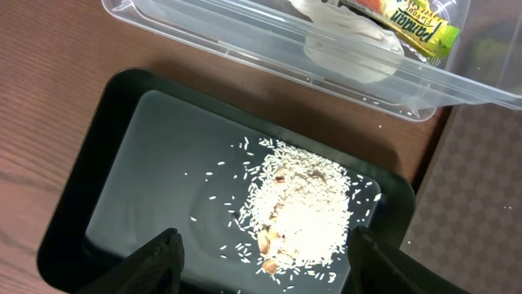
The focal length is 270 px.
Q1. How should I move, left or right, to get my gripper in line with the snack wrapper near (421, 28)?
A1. right

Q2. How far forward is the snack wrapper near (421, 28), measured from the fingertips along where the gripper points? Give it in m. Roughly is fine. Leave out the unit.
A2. 0.19

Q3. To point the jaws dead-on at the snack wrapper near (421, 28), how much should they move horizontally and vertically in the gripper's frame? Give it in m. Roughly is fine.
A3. right by 0.15, up by 0.06

